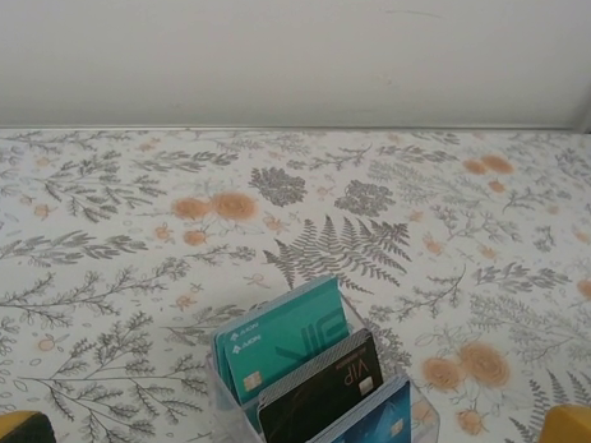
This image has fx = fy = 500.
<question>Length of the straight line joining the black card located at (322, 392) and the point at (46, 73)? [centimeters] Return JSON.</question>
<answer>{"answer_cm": 44}</answer>
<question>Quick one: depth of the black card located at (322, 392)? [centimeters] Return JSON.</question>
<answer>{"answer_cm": 28}</answer>
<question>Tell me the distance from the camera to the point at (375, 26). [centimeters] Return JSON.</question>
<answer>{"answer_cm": 61}</answer>
